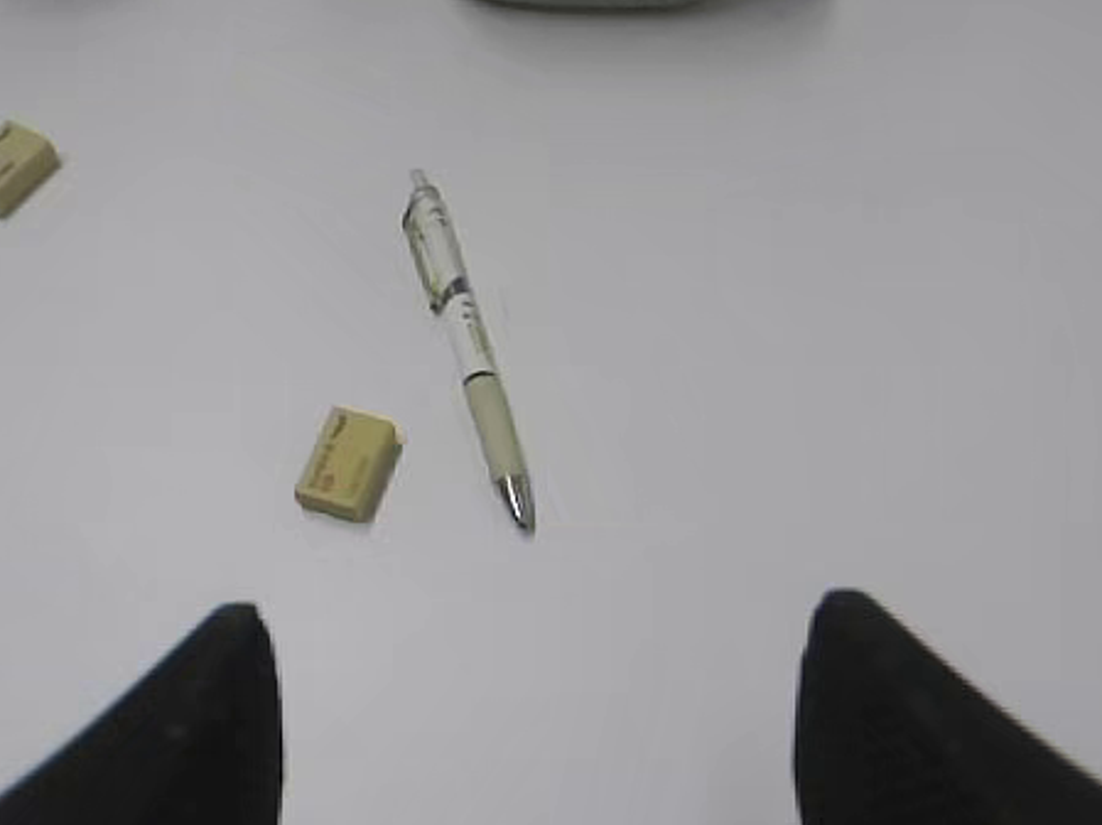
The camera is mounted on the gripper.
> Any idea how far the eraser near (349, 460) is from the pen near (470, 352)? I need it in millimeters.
55
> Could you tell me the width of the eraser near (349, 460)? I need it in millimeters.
25
